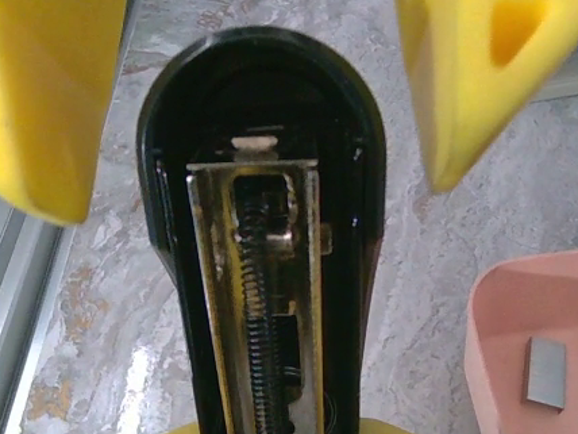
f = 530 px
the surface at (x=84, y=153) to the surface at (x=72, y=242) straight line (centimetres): 20
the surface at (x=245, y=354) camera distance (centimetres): 6
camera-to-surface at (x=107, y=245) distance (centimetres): 25
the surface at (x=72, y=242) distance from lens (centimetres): 25
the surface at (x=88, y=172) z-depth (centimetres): 7
